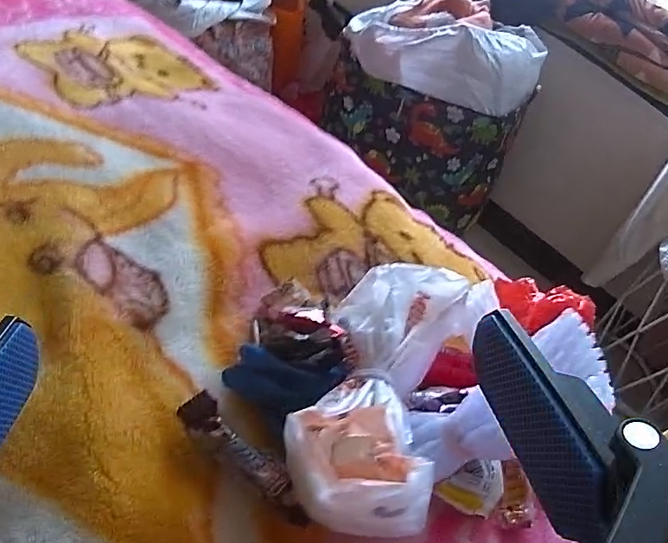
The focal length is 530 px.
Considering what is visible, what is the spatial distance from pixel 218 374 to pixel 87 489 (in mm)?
104

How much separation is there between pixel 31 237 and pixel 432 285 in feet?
0.834

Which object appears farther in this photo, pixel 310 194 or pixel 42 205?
pixel 310 194

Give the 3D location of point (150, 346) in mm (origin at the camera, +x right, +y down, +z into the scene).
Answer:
(-99, 43, 279)

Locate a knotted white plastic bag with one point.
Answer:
[357,463]

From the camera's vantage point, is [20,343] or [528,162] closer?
[20,343]

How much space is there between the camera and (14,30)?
49.3cm

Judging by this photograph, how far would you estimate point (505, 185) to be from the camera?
5.319ft

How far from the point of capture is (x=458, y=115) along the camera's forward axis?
1179 millimetres

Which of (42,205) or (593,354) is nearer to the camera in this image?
(593,354)

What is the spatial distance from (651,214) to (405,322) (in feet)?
4.166

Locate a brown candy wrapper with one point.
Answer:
(240, 446)

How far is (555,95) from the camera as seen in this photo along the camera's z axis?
143.2 cm

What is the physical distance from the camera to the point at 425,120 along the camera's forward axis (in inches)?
47.66

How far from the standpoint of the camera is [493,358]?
112 mm

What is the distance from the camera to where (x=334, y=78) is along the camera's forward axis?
1.366 m

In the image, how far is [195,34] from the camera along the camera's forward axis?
1202mm

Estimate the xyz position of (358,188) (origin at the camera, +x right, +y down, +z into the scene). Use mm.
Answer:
(24, -79, 504)

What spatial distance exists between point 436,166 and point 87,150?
0.998m
